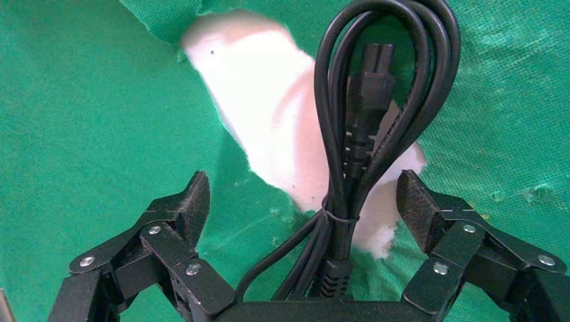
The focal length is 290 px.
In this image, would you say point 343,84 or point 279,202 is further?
point 279,202

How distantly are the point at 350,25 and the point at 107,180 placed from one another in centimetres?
21.6

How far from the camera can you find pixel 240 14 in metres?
0.155

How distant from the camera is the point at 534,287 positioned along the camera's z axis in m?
0.086

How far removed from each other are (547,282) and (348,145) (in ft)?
0.255

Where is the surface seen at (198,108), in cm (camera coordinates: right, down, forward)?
(-5.5, -3.5, 18.3)

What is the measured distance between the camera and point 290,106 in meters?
0.156

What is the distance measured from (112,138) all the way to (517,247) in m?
0.245

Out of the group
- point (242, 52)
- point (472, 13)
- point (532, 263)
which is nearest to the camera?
point (532, 263)

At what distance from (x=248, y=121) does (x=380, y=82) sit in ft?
0.262

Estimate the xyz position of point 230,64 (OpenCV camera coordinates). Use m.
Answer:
(-0.031, -0.057, 0.164)

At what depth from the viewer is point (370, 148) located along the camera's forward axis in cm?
12.6

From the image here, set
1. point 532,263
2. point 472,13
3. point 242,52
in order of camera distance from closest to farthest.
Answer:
point 532,263, point 472,13, point 242,52

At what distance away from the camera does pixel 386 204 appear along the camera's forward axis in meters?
0.154

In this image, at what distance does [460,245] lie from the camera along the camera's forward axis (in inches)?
3.75

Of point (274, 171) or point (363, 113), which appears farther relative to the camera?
point (274, 171)

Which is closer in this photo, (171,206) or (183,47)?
(171,206)

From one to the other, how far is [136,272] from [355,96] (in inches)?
4.16

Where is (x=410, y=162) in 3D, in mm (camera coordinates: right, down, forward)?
(62, -1, 144)

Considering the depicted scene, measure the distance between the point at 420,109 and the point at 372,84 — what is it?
2.1 centimetres

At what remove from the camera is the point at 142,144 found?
0.209 meters

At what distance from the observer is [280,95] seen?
0.157 m

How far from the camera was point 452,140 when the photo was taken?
0.135 meters
